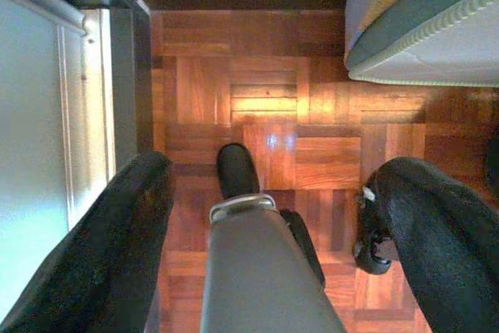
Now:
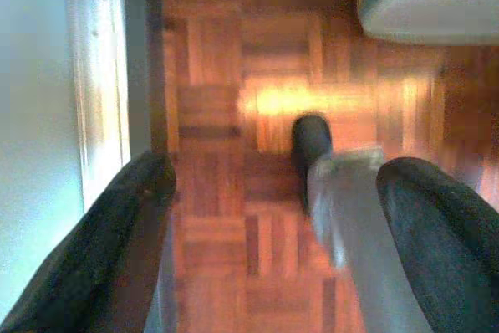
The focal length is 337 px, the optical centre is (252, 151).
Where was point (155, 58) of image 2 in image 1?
[143, 98]
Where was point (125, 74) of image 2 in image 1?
[113, 117]
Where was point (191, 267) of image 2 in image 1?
[176, 300]
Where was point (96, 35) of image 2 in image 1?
[84, 79]
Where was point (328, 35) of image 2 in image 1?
[315, 77]
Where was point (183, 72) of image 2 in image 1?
[171, 109]
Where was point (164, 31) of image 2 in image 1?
[152, 68]
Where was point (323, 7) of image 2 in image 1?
[311, 50]
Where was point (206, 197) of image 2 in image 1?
[192, 232]
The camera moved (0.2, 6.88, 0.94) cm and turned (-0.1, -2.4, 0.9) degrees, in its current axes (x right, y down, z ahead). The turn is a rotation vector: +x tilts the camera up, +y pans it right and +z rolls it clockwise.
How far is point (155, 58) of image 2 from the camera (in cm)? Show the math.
Same point in image 1: (143, 98)
Lens distortion: small
With the camera's turn undone = (143, 98) rotated by (0.1, 2.4, -0.9) degrees = (158, 100)
Parallax in y = 100 - 58 = 42 px
Pixels from centre = 100 - 151 = -51 px
Depth = (focal length · move down - pixels from centre · move ahead) / parallax = (337 · 6.88 - (-51) · 0.94) / 42 = (2318.56 - (-47.94)) / 42 = 2366.5 / 42 = 56.3 cm
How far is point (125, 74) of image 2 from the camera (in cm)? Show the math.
Same point in image 1: (113, 117)
Lens distortion: small
With the camera's turn undone = (113, 117) rotated by (0.1, 2.4, -0.9) degrees = (129, 119)
Parallax in y = 119 - 74 = 45 px
Pixels from centre = 119 - 151 = -32 px
Depth = (focal length · move down - pixels from centre · move ahead) / parallax = (337 · 6.88 - (-32) · 0.94) / 45 = (2318.56 - (-30.08)) / 45 = 2348.64 / 45 = 52.2 cm
